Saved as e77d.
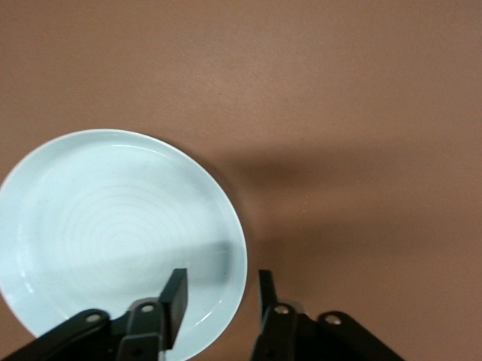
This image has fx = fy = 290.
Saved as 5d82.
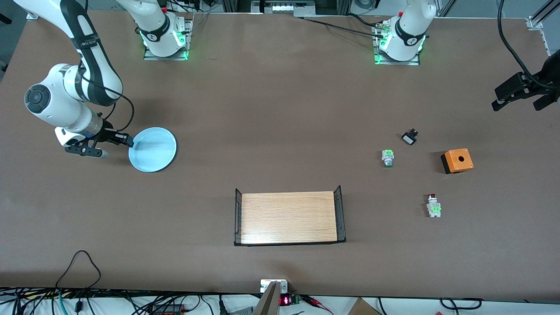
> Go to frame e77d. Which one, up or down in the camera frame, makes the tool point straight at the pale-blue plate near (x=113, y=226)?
up
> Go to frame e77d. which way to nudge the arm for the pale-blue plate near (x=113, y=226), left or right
left
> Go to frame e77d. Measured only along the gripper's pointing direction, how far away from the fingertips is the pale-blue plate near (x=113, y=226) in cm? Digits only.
5.8
